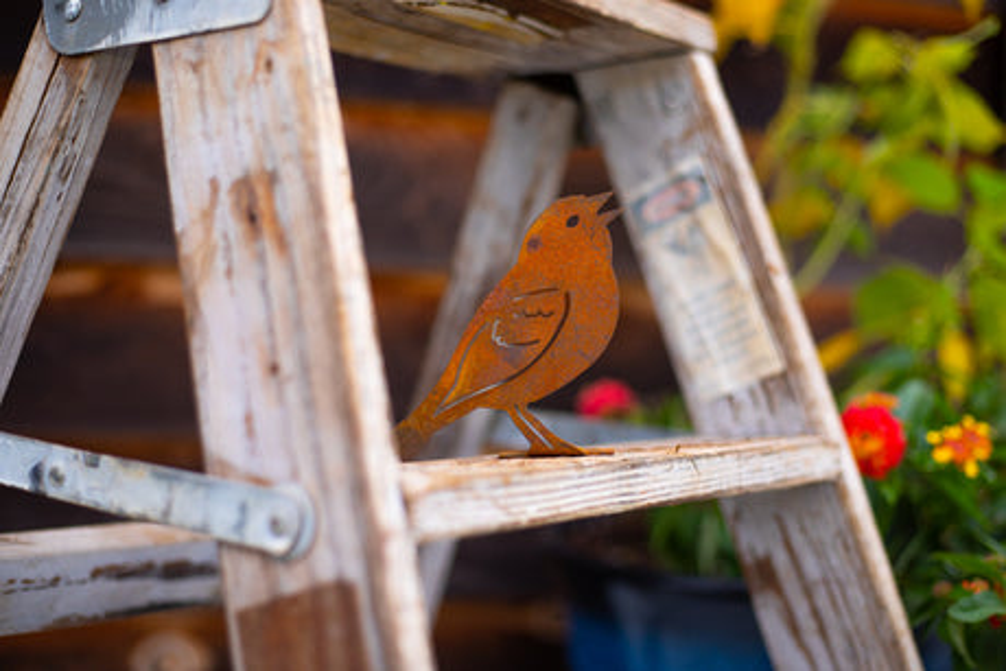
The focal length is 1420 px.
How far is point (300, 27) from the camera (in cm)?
42.3
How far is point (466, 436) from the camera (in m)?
0.693
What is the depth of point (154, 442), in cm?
80.5
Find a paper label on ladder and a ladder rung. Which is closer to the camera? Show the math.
Paper label on ladder: at (703, 283), depth ≈ 59.1 cm
Ladder rung: at (602, 484), depth ≈ 45.0 cm
Depths: 45.0 < 59.1
Closer to the camera: ladder rung
